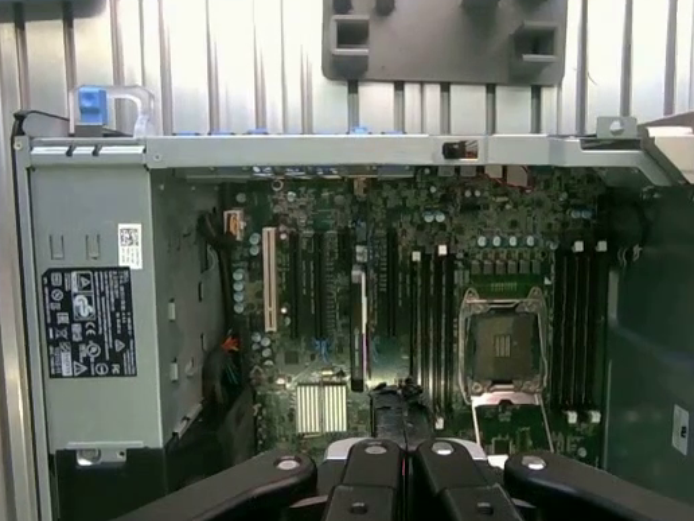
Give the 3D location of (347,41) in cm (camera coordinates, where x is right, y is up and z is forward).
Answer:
(0.1, 17.8, 42.3)

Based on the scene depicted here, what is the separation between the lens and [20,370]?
487mm

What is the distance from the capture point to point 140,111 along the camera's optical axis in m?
0.323

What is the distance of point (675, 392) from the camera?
0.353m

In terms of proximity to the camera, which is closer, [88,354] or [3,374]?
[88,354]

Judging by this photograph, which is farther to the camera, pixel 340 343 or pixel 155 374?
pixel 340 343

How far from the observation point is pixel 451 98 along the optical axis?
450 mm

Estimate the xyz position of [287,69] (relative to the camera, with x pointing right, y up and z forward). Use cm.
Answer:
(-5.1, 16.4, 45.1)

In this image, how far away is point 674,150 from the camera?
0.951 feet

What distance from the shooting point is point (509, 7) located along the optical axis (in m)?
0.435

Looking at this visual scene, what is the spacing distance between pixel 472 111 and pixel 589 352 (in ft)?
0.767

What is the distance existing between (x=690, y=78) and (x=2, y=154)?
60.8cm

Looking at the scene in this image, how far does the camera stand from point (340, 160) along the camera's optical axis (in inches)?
11.48

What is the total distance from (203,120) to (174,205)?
14.6 cm

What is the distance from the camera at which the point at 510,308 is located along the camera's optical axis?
0.450 metres

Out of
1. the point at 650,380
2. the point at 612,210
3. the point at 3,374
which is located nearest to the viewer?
the point at 650,380

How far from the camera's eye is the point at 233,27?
449 mm

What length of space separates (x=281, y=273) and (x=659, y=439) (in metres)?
0.315

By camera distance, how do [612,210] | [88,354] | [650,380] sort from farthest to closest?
[612,210], [650,380], [88,354]

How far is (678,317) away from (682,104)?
0.219 m

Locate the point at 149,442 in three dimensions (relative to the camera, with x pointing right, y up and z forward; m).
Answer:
(-0.116, -0.107, 0.320)

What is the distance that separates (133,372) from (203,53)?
0.912 ft
